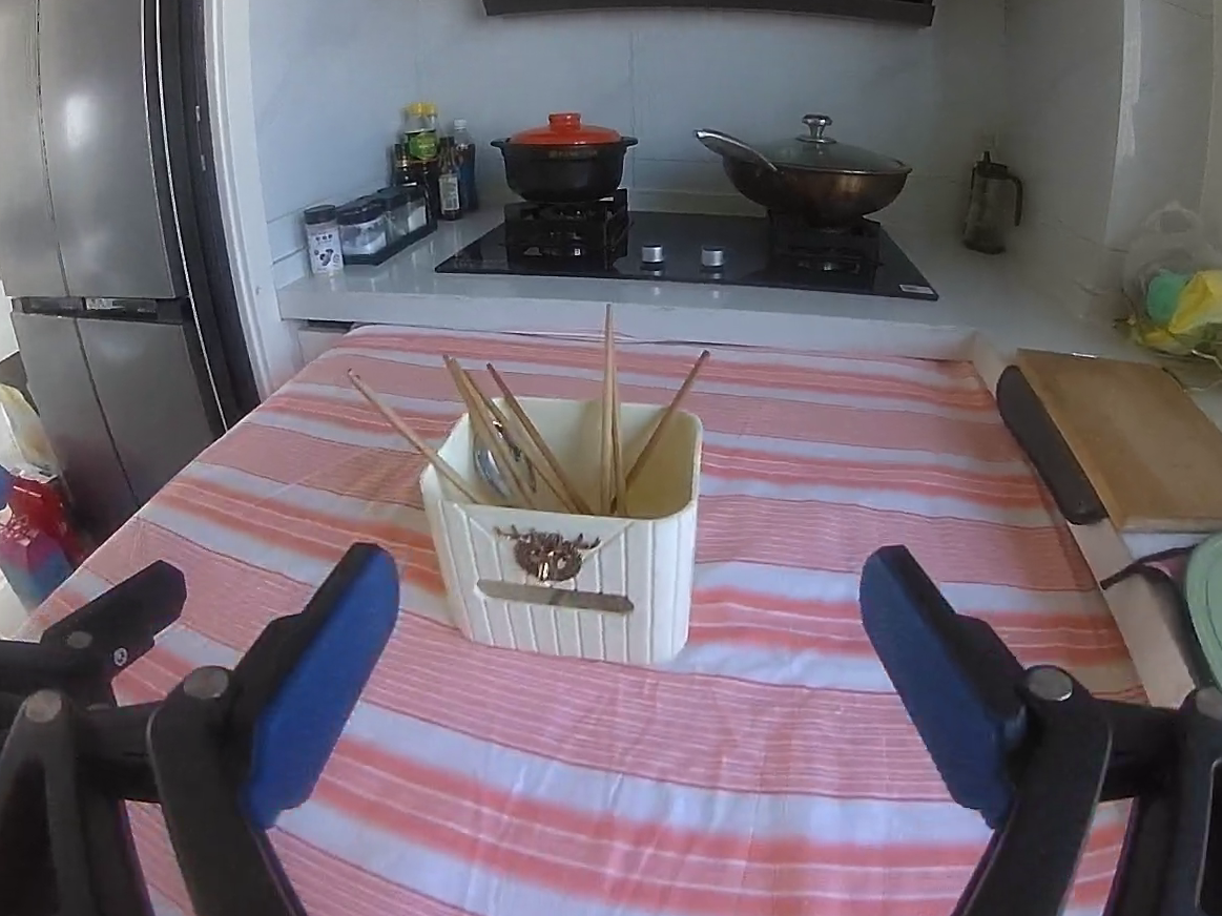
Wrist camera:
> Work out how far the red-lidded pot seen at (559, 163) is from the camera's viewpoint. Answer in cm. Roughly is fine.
Approximately 101 centimetres.
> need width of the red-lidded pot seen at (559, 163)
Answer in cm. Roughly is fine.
It's about 20 centimetres across.
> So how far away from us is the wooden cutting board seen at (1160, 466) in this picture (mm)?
419 millimetres from the camera.
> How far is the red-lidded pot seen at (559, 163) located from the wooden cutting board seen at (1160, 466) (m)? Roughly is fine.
Around 0.93 metres.
